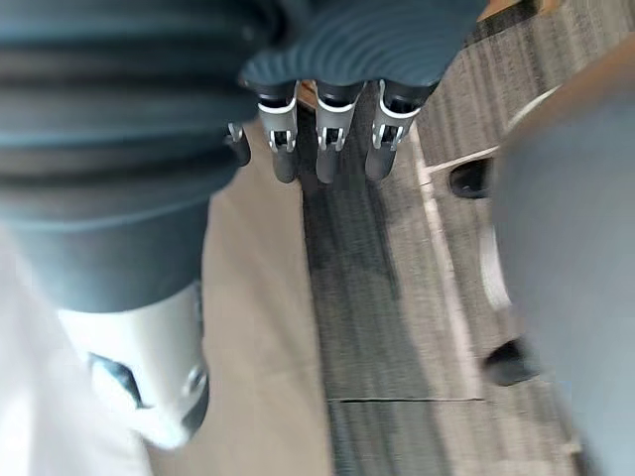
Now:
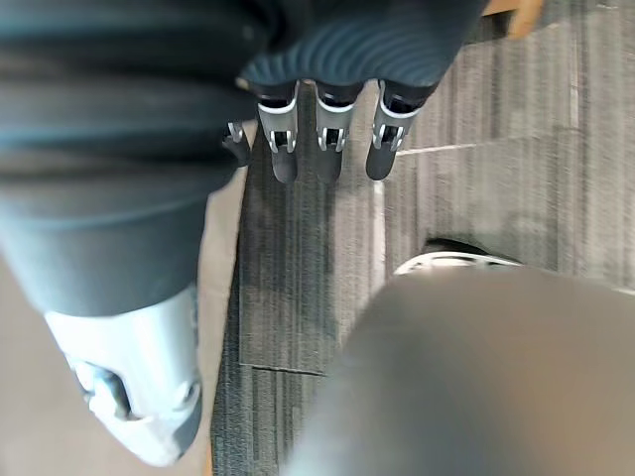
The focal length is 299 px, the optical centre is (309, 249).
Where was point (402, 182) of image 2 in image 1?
[455, 195]
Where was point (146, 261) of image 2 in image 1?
on the gripper
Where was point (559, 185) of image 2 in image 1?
hidden
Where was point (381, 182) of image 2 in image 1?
[431, 199]
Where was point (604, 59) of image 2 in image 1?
out of view
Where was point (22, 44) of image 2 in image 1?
on the gripper
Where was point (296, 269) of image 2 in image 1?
[362, 301]
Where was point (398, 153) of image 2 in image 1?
[443, 165]
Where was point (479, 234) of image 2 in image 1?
hidden
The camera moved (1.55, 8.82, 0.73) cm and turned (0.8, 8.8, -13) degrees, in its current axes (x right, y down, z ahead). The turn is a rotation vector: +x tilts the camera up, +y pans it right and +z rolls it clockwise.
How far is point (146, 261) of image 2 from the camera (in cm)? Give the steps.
In image 1: it moves with the camera, so can't triangulate
Estimated depth ≈ 6.8 cm
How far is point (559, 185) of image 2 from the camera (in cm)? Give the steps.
In image 1: hidden, so can't triangulate
Estimated depth ≈ 49.6 cm
